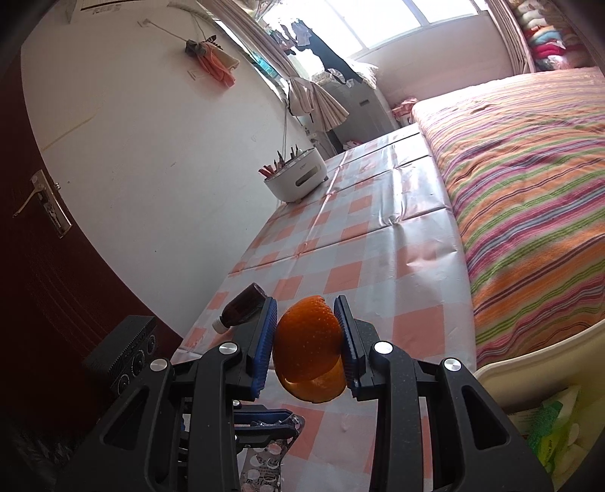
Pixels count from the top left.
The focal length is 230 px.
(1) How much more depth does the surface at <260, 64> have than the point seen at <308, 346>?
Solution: ~120.4 centimetres
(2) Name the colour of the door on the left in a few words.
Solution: Dark reddish brown
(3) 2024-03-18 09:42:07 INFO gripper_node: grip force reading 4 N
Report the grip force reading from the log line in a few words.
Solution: 4 N
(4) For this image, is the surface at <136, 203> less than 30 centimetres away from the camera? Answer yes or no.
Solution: no
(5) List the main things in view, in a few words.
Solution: Gripper, orange fruit, table, bottle, bed, bin, door, window
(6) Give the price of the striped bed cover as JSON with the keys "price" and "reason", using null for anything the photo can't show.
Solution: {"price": null, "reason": "can't tell the price from the photo"}
